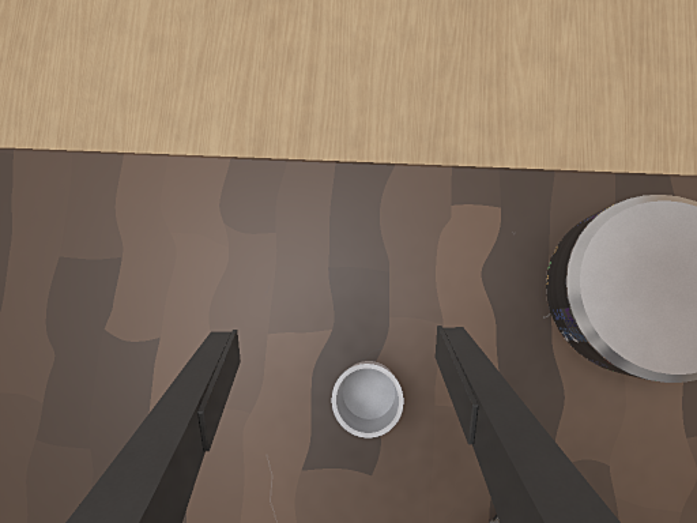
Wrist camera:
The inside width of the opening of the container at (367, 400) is 2.9 centimeters.
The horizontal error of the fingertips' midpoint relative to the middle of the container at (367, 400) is 3.0 centimeters.
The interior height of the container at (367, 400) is 2.3 centimeters.
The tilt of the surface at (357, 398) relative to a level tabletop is 0°.
